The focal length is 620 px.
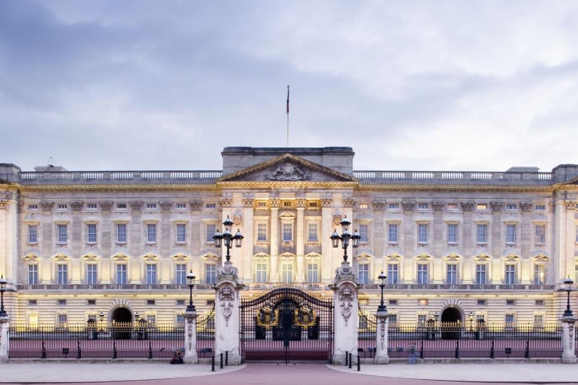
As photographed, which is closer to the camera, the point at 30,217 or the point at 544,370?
the point at 544,370

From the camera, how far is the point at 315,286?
197ft

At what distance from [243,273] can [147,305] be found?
33.4 feet

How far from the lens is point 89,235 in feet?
206

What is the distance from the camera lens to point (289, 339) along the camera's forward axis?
37.7 metres

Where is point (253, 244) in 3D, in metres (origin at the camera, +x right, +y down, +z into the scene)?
(-3.53, 5.15, 61.36)

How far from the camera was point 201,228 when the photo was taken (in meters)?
62.7

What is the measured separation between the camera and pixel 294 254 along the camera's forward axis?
61.4 meters

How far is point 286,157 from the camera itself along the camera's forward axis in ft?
199

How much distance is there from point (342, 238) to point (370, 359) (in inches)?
257

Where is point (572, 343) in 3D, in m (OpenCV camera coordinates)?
(15.07, 8.06, 33.20)

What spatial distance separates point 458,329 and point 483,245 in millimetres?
25428

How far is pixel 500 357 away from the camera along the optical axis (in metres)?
34.3

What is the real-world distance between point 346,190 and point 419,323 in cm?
1478

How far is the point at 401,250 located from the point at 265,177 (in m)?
15.6

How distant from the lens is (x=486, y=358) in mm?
32688

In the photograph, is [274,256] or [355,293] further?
[274,256]

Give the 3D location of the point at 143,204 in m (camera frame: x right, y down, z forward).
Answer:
(-14.86, 1.18, 62.90)

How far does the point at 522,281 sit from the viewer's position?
62.5 meters

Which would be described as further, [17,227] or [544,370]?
[17,227]

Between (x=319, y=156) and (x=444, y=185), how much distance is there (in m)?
13.0
